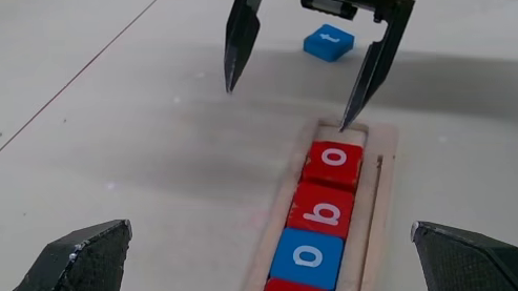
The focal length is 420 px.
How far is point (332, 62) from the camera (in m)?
0.304
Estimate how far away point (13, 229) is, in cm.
22.3
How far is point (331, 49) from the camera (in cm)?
30.4
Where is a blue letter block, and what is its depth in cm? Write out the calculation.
Location: (328, 41)
Opposite edges: (310, 34), (347, 51)
Apparent size = sqrt((347 - 310)**2 + (51 - 34)**2) = 41 px
True size ~ 3.2 cm
Distance = focal length * true size / apparent size = 420 * 3.2 / 41 = 32.8 cm
